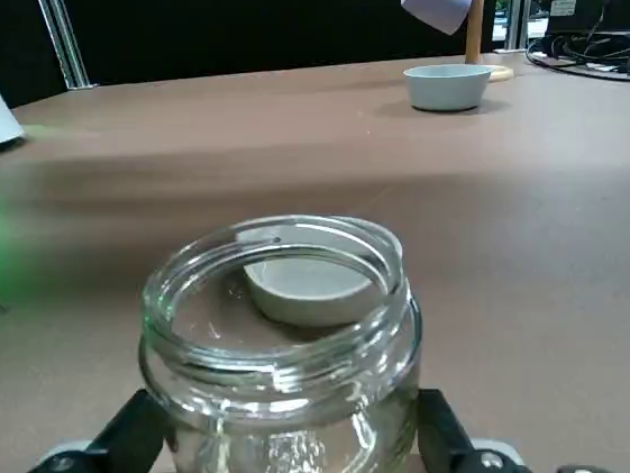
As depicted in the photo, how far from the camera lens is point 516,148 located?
1.392 ft

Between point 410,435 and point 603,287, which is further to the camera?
point 603,287

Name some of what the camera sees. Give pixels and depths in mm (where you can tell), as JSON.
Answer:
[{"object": "white bowl", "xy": [316, 278], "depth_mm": 193}, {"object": "transparent spice bottle", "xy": [283, 364]}]

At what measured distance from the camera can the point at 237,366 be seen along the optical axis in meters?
0.116

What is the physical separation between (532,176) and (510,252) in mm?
132

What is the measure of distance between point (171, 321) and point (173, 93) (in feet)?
2.946

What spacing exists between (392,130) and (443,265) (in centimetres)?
30.9

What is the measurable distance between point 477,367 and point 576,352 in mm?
43

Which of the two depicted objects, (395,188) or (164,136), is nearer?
(395,188)

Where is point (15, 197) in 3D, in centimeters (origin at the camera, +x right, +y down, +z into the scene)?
(-28.9, -3.8, 41.8)

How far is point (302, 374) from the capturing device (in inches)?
4.60

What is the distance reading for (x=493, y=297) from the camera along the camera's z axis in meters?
0.219

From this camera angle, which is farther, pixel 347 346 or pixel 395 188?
pixel 395 188

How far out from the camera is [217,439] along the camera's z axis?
120mm

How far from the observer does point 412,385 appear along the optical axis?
14.3 cm

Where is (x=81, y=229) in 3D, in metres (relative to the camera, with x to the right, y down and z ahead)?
(-0.180, -0.005, 0.335)

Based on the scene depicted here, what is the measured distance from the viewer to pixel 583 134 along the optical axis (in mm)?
451

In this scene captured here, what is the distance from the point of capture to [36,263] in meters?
0.292
